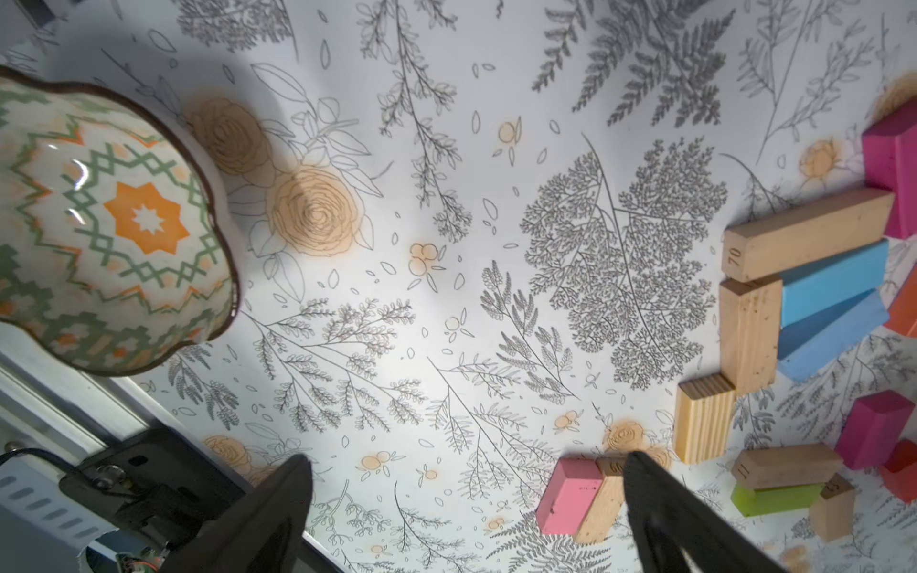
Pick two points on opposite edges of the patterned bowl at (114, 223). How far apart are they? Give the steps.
Real size: about 9.5 cm
Edge pixels: (119, 94), (119, 375)
Apparent size = 375 - 94 = 281 px
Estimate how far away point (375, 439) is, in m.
0.208
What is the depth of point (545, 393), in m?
0.207
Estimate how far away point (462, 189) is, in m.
0.150
